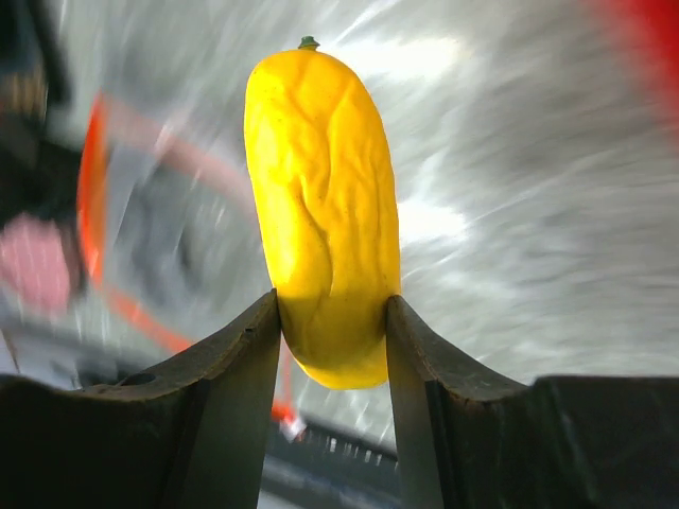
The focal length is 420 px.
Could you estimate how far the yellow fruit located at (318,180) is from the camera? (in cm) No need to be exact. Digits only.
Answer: 12
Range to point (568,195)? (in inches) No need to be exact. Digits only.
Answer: 10
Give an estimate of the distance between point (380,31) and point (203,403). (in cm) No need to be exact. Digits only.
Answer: 26
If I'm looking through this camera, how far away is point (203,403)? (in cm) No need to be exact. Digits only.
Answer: 7
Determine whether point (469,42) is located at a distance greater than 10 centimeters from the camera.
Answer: yep
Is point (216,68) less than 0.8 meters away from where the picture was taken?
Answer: yep
